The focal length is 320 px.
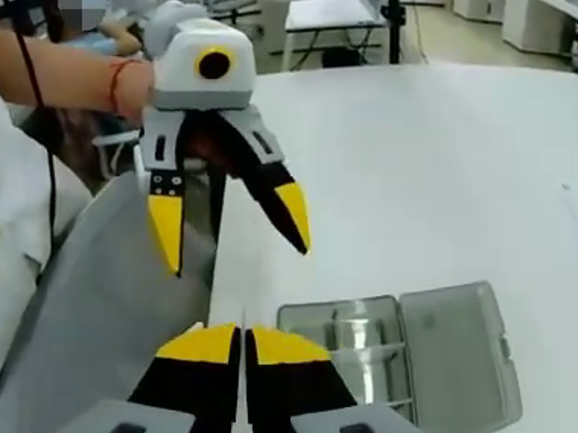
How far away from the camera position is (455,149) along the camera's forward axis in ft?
1.640

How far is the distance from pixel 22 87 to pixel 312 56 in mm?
2428

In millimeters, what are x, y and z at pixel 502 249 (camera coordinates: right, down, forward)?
(288, 52, 361)

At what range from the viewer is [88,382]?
0.220 m

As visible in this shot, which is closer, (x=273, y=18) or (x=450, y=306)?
(x=450, y=306)

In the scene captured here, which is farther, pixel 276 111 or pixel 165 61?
pixel 276 111

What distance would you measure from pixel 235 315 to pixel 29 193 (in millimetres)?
244

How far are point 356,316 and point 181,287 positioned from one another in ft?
0.647

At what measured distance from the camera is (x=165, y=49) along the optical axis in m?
0.194

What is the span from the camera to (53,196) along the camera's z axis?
21.8cm

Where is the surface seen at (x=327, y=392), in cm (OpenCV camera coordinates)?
(1.1, 4.4, 7.2)

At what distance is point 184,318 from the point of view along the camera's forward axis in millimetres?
346

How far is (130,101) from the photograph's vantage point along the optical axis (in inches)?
10.13

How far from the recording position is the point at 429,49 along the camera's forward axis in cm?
260.9

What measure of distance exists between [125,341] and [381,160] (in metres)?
0.436

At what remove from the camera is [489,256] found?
1.178ft

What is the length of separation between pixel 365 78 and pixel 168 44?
0.606 m

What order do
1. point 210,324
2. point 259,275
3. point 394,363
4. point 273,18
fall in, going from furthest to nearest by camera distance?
point 273,18 → point 259,275 → point 210,324 → point 394,363

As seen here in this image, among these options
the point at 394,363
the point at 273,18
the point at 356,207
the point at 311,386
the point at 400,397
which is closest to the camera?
the point at 311,386

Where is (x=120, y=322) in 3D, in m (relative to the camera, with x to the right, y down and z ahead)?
(-0.159, 0.109, 0.272)

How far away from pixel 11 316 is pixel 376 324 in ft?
1.096

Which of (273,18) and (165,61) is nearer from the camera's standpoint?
(165,61)

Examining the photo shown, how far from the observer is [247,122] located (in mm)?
245
